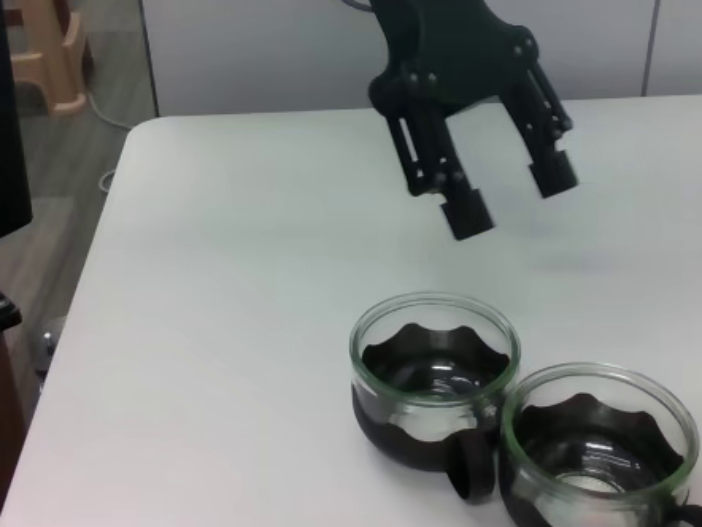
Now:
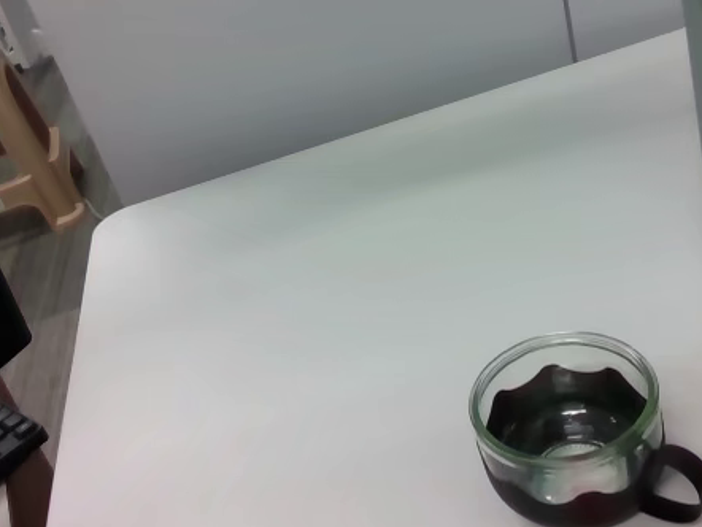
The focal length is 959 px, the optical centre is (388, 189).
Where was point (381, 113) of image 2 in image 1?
hidden
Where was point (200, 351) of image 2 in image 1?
[219, 281]
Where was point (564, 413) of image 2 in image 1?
[588, 444]
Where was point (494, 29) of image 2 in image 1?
[574, 40]
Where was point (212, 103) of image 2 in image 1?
[276, 37]
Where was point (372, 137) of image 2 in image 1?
hidden
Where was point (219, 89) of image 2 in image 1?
[288, 25]
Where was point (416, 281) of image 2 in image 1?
[450, 270]
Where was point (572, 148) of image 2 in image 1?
[628, 180]
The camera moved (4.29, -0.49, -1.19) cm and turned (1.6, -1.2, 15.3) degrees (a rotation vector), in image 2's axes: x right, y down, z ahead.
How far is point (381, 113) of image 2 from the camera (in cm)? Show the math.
In image 1: hidden, so can't triangulate
Depth ≈ 77.2 cm
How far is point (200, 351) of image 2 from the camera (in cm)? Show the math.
In image 1: (219, 281)
Lens distortion: small
Corrected for the turn = (219, 281) rotated by (-1.6, 1.2, -15.3) degrees = (273, 346)
Shift in x = 273 - 200 = 73 px
Pixels from centre = 273 - 388 = -115 px
Depth = (focal length * move right - pixels from centre * move ahead) / shift = (959 * 4.29 - (-115) * (-1.19)) / 73 = (4114.11 - 136.85) / 73 = 3977.26 / 73 = 54.5 cm
